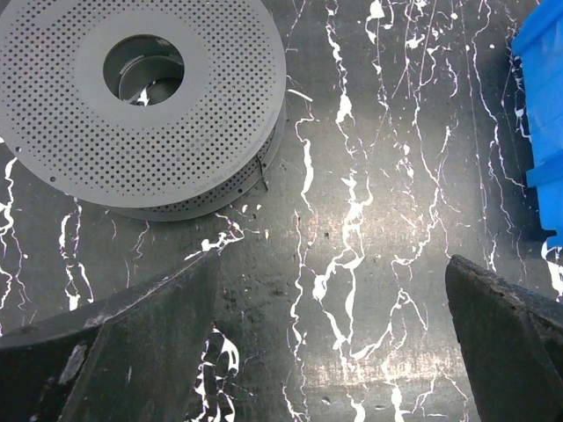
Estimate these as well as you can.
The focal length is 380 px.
(1) In a horizontally flipped print of this photo, which half, left or right, should you tell a friend to check for the grey spool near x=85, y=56?
A: right
B: left
Solution: A
(2) If only the left half of the picture were kept, would the grey spool be cropped out?
A: yes
B: no
Solution: B
